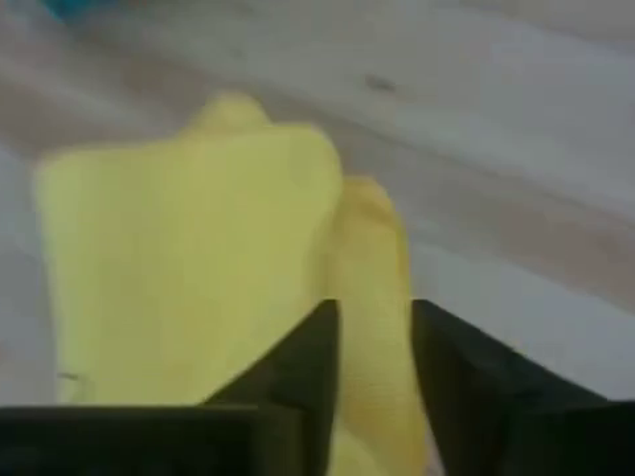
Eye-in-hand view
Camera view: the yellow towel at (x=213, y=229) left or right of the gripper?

left

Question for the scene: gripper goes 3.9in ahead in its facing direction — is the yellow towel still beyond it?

no

